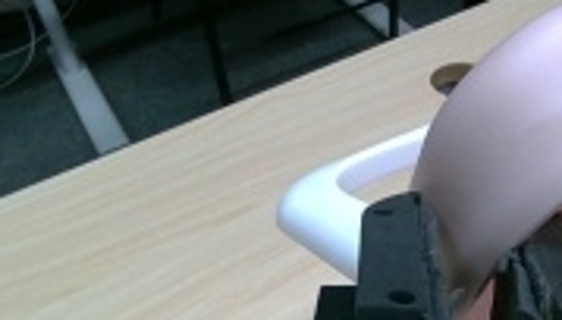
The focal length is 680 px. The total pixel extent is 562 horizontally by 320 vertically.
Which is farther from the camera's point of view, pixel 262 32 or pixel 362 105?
pixel 262 32

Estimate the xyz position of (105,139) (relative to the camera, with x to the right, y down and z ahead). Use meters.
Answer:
(-0.371, -0.040, 1.581)

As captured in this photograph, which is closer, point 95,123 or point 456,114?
point 456,114

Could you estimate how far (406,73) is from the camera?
57.3 centimetres

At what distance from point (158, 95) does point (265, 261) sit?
135.3 cm

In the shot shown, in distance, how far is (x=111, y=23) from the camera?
202.6cm

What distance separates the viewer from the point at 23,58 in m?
1.932

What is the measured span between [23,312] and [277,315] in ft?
0.511

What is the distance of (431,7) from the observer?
1.938 meters

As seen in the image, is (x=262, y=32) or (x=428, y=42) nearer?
(x=428, y=42)

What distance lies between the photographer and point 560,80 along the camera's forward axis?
0.281ft

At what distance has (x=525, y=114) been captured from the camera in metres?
0.087

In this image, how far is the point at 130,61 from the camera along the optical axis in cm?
187.1

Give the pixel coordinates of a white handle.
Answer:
(343, 189)

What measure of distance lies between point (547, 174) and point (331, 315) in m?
0.034

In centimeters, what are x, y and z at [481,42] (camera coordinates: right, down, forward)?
(17.8, -10.5, 59.3)

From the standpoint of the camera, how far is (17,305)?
442mm

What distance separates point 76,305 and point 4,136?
135.9cm
